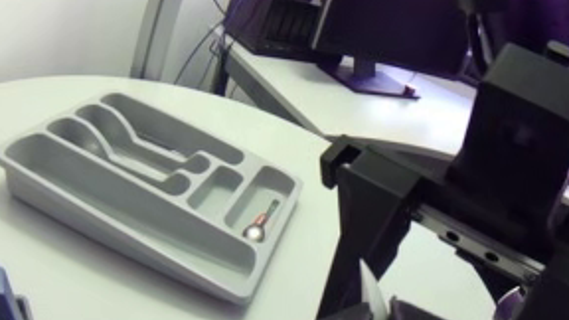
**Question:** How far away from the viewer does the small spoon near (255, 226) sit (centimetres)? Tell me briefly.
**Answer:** Its depth is about 58.2 centimeters.

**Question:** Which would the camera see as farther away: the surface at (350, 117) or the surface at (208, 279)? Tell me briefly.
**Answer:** The surface at (350, 117) is farther.

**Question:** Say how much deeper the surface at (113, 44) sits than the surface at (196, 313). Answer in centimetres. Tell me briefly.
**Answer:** The surface at (113, 44) is 72.9 centimeters farther back.

